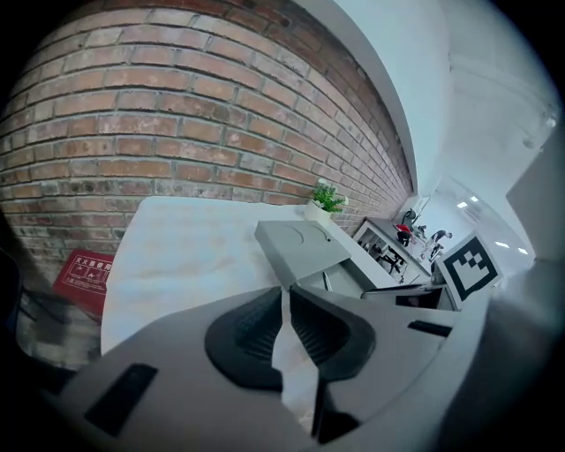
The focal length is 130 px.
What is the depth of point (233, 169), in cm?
38.9
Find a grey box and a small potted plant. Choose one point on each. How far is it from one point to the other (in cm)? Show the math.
Grey box: pixel (298, 250), depth ≈ 30.7 cm
Small potted plant: pixel (324, 203), depth ≈ 55.4 cm
Offset across the image ≈ 20.3 cm
Depth offset = 55.4 − 30.7 = 24.7 cm
Distance = √(offset across the image² + depth offset²) = √(20.3² + 24.7²) = 32.0 cm
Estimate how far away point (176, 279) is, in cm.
18.2
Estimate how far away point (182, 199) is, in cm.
34.8
